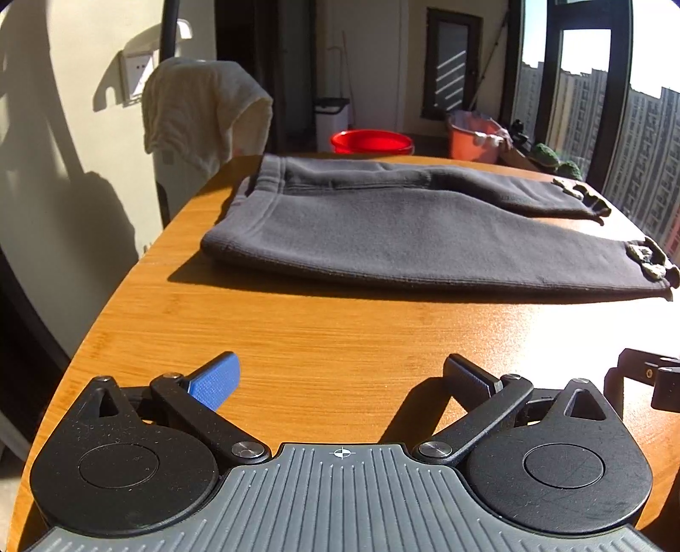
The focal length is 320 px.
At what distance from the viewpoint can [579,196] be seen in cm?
33.7

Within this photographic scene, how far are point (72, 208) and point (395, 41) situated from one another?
229.3cm

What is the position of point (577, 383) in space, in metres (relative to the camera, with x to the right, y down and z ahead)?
(0.080, 0.035, 0.081)

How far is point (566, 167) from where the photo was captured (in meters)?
1.19

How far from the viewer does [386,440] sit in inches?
5.30

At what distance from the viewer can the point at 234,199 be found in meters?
0.30

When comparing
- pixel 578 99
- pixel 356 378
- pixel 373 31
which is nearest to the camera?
pixel 356 378

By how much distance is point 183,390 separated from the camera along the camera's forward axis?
0.279 feet

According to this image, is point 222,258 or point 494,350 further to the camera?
point 222,258

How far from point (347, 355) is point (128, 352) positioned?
13.9 cm

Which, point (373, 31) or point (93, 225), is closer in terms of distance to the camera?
point (93, 225)

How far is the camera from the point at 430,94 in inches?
80.70

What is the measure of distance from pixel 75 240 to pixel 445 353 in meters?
0.59

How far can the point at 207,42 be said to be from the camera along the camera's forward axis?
640 millimetres

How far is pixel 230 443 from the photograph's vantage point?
0.209 feet

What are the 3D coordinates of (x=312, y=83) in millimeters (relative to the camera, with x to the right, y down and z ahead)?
(-211, -1444, 2011)

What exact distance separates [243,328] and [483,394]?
142mm

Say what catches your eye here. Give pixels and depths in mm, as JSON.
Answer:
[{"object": "wooden table", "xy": [323, 340], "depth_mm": 184}, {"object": "red basin", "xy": [372, 141], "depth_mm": 1336}, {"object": "pale cloth", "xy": [200, 111], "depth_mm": 363}, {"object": "orange tub", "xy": [474, 138], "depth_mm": 1674}]
